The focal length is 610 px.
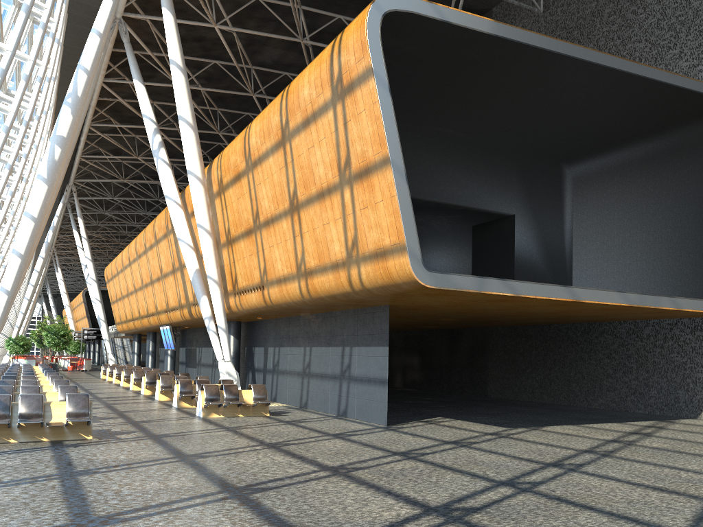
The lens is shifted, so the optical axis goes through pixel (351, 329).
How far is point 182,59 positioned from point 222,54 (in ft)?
48.8

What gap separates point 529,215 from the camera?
811 inches

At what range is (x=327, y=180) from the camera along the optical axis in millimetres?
13147

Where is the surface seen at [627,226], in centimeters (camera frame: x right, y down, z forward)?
(896, -335, 1964)

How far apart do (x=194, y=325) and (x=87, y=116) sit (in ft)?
45.7

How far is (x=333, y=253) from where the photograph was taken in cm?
1357

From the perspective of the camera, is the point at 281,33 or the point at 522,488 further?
the point at 281,33

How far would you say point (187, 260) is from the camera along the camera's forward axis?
22.3 metres

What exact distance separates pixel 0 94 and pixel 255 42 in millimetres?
19742

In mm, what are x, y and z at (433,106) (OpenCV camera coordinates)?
(2169, -5885, 16003)

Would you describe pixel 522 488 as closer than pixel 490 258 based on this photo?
Yes

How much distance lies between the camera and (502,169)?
65.9 feet

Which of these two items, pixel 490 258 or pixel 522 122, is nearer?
pixel 522 122

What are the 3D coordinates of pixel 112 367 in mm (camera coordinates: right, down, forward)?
(-13784, 2206, 34872)

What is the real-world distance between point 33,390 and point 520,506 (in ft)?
38.6

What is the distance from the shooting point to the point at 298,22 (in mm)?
25462

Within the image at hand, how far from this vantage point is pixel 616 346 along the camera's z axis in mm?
21611

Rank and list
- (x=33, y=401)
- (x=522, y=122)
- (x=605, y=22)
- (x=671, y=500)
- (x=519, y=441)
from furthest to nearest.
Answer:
(x=605, y=22), (x=522, y=122), (x=519, y=441), (x=33, y=401), (x=671, y=500)

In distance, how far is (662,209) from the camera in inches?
731

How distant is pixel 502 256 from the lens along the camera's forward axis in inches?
816

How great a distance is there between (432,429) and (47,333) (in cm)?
4227

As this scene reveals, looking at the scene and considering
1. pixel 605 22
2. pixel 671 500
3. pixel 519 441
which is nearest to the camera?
pixel 671 500

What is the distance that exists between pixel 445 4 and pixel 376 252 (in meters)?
21.2
